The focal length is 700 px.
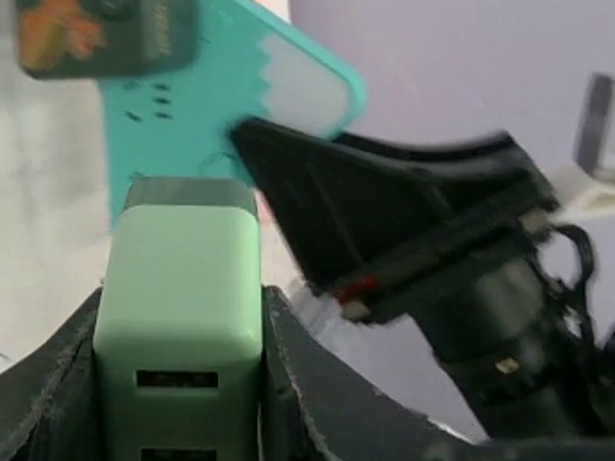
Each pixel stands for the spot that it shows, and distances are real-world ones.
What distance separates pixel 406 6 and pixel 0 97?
0.47 m

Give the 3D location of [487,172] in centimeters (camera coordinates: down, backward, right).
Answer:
(-2.2, -27.1, 6.7)

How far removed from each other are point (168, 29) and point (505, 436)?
21.9cm

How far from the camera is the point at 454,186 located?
0.27 metres

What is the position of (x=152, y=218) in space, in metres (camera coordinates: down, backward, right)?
(-0.002, -0.122, -0.027)

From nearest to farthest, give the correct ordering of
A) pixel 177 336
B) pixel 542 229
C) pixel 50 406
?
pixel 50 406 < pixel 177 336 < pixel 542 229

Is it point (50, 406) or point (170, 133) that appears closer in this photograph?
point (50, 406)

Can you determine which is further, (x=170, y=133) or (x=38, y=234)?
(x=38, y=234)

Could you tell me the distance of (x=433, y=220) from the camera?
0.28 metres

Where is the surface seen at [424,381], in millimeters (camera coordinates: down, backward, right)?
(171, -829, 131)

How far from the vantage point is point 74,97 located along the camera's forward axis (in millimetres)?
374

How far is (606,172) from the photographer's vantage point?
27.1cm

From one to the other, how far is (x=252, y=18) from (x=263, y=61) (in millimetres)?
18

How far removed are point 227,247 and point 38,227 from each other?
0.875 ft

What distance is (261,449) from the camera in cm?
9.1

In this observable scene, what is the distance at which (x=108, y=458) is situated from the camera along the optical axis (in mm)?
111

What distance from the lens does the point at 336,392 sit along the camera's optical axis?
0.298ft

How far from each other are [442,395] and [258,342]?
2.481ft

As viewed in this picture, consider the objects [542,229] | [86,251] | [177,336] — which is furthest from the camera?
[86,251]

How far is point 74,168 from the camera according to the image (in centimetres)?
37.7

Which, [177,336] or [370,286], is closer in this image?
[177,336]

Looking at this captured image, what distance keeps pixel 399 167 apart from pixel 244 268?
17.3 cm

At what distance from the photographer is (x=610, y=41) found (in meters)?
0.65
